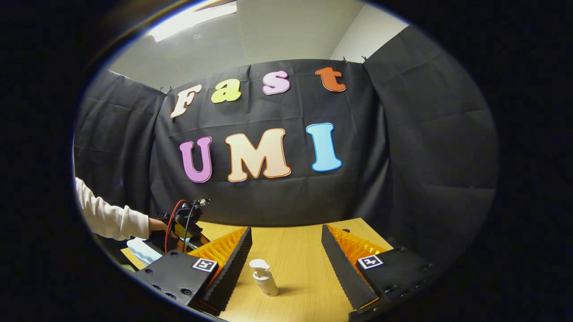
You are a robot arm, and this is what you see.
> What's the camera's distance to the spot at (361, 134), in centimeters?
75.4 cm
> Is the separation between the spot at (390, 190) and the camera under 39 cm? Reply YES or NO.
NO
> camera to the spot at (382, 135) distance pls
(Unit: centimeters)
73.0 cm
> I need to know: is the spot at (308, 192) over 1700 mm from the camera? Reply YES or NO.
NO
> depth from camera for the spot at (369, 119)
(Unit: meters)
0.750 m
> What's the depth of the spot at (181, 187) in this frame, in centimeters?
79.2 cm
